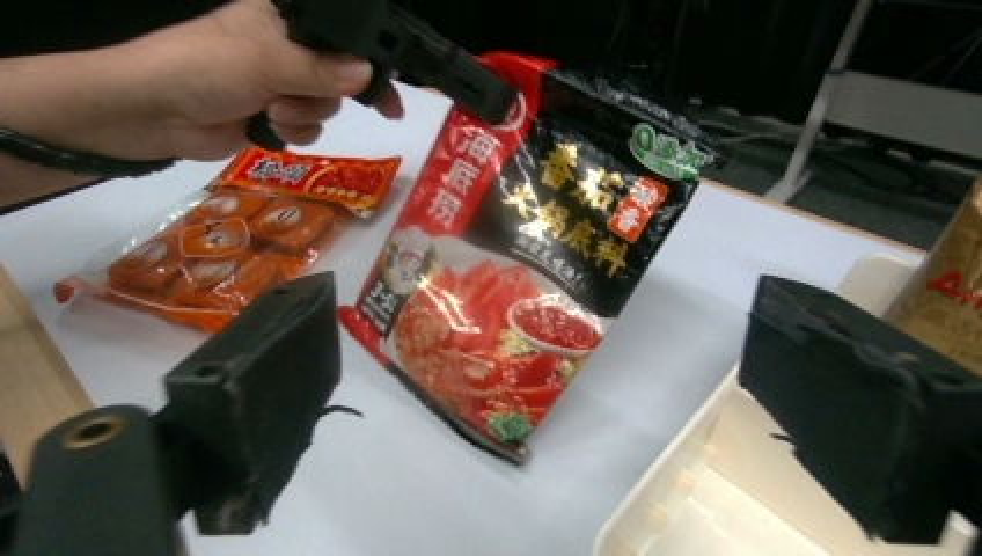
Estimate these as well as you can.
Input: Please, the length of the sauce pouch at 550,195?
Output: 20.0 cm
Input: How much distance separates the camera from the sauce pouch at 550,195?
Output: 26.8 cm
